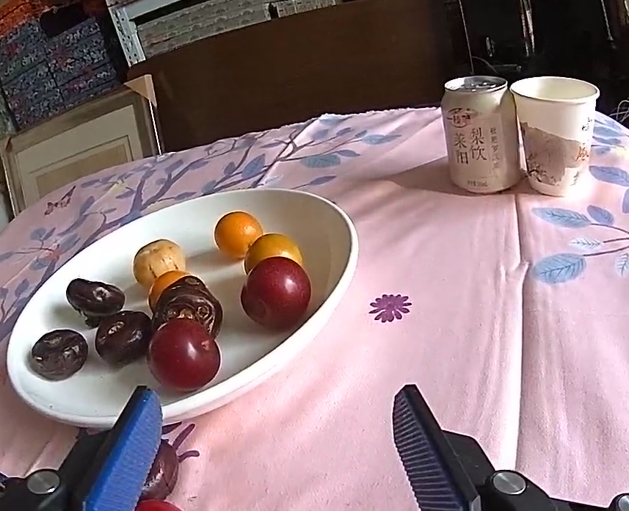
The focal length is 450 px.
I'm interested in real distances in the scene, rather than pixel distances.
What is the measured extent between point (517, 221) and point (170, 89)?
3.710 feet

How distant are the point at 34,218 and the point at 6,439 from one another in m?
0.474

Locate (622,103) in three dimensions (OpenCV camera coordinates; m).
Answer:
(0.798, -0.398, 0.919)

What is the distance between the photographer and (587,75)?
90.9cm

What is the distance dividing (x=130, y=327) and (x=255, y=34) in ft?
3.423

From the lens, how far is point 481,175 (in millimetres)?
354

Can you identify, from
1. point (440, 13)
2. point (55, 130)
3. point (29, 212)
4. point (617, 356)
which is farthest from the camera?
point (55, 130)

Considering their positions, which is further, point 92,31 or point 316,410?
point 92,31

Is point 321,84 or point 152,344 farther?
point 321,84

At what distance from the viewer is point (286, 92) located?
1.148 metres

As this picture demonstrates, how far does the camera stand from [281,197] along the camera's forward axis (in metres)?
0.371

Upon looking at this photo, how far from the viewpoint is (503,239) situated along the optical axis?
0.301 meters

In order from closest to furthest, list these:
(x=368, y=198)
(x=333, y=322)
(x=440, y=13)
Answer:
(x=333, y=322)
(x=368, y=198)
(x=440, y=13)

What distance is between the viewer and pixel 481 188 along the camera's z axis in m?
0.360

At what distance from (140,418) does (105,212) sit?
48.9cm

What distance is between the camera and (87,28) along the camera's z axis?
1.187m

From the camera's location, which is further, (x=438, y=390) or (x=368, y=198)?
(x=368, y=198)

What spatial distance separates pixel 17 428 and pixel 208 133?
1.092 metres

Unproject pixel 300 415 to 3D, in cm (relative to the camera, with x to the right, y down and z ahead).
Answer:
(-0.6, 8.0, 21.9)

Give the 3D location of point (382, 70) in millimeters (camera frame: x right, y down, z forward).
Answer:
(179, -469, 1078)

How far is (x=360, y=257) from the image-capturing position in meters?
0.325

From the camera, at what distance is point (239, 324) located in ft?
0.923

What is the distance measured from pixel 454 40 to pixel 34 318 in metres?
1.080
